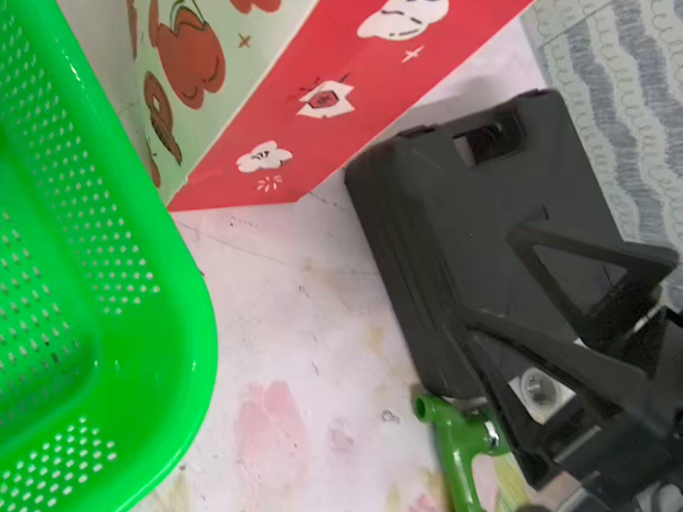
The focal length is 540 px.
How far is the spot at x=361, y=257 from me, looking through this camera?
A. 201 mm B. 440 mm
B. 440 mm
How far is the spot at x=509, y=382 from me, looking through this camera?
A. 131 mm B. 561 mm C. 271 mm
C. 271 mm
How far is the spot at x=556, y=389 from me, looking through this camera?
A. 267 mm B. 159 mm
A. 267 mm
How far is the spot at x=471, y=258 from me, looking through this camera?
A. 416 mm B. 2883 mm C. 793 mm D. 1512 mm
A. 416 mm
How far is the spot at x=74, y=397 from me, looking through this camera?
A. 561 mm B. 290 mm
B. 290 mm
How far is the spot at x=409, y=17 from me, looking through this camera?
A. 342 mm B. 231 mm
B. 231 mm
